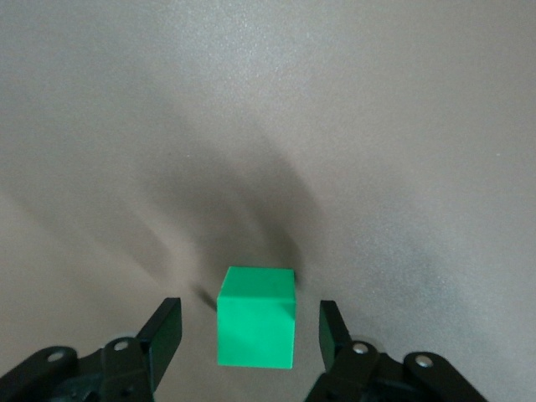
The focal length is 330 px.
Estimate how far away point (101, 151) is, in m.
0.155
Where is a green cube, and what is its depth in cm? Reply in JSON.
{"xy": [255, 316], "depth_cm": 13.3}
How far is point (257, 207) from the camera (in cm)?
15.9
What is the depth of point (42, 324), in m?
0.173
